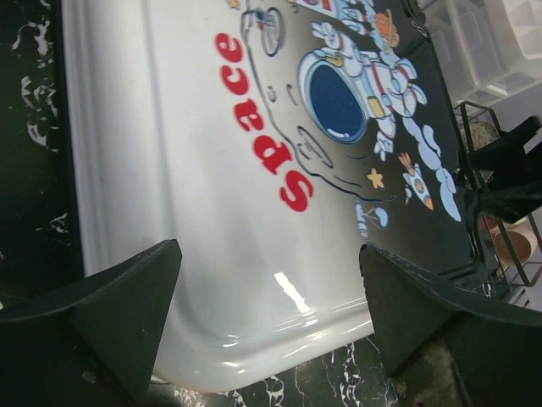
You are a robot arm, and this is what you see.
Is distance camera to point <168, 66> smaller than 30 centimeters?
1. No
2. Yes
2. Yes
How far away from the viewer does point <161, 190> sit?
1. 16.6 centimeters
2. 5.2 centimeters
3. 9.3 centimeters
1. 16.6 centimeters
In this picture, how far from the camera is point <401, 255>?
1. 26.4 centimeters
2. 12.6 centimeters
1. 26.4 centimeters
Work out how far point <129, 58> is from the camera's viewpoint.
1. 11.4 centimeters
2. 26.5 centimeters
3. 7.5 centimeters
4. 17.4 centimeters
4. 17.4 centimeters
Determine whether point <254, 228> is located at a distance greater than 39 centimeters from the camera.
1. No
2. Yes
1. No
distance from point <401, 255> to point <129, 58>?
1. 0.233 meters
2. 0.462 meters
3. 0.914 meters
1. 0.233 meters
